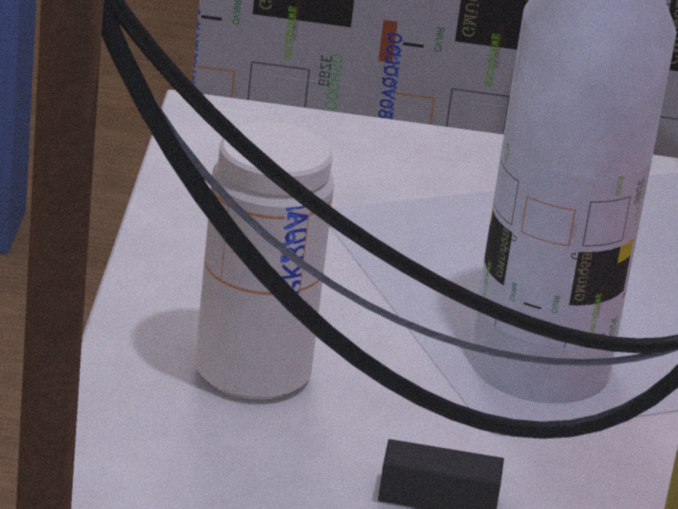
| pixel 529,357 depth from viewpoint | 1.11 meters |
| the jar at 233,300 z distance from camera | 1.38 meters |
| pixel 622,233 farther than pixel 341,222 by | 0.36 meters |
